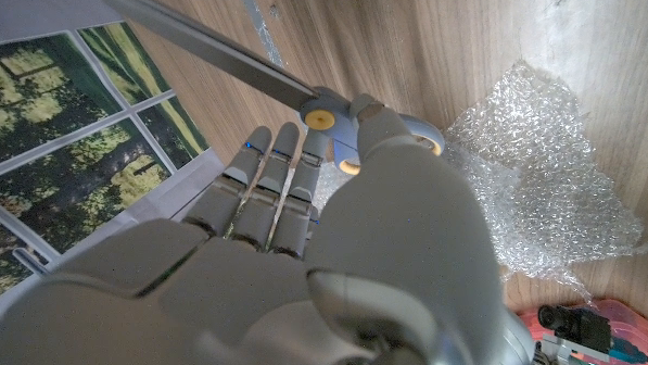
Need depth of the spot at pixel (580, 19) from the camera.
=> It's 19.9 centimetres away.
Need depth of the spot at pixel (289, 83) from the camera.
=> It's 12.8 centimetres away.
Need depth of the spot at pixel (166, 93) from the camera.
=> It's 46.5 centimetres away.
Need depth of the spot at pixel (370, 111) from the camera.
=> It's 10.9 centimetres away.
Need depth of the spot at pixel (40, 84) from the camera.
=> It's 33.1 centimetres away.
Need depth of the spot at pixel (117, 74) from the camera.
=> It's 40.4 centimetres away.
